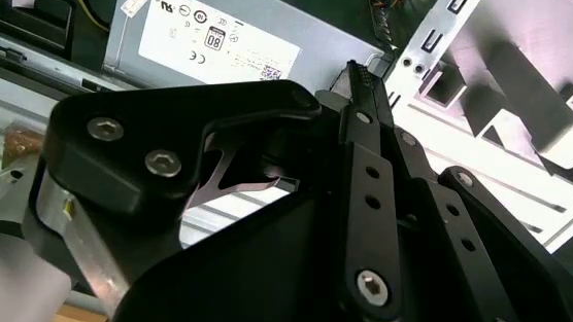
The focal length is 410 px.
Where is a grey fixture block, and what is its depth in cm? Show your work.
Location: (562, 138)
Endpoints: (520, 118), (553, 88)
Size in the image = sqrt((553 - 520)^2 + (118 - 88)^2) = 45 px
True size: about 3.0 cm
Depth = focal length * true size / size in the image = 410 * 3.0 / 45 = 27.3 cm
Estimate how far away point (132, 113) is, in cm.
8.4
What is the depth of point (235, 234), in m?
0.074
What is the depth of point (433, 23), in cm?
19.0
